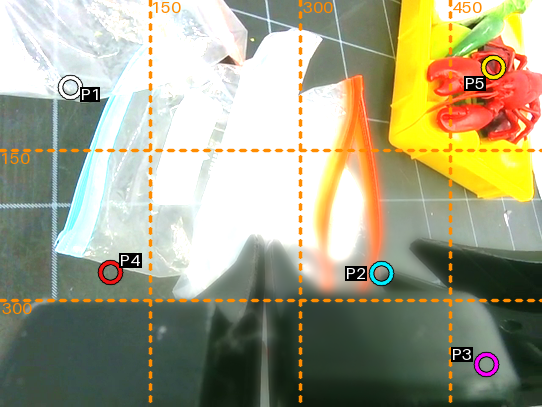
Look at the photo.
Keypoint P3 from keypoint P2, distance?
0.376 meters
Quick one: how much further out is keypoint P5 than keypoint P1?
0.227 meters
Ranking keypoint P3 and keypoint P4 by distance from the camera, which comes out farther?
keypoint P4
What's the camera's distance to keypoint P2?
0.385 meters
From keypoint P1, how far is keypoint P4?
0.135 meters
